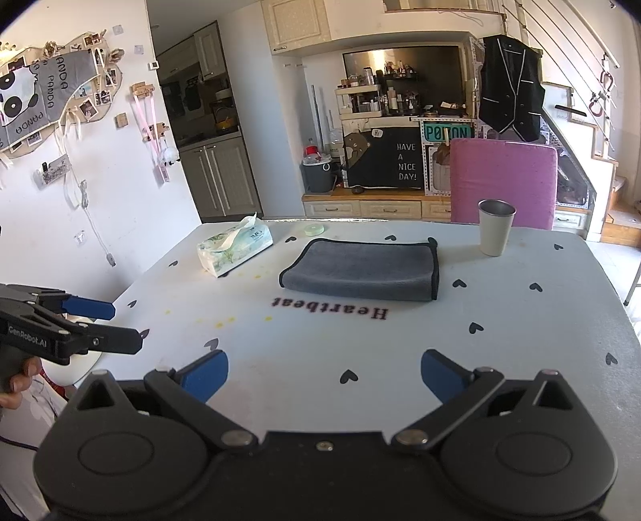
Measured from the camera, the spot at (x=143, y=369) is 45.7 centimetres away.
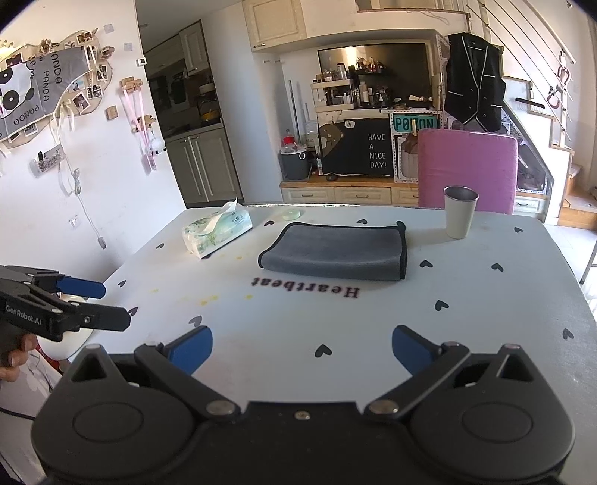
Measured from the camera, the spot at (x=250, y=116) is 212.4 centimetres away.
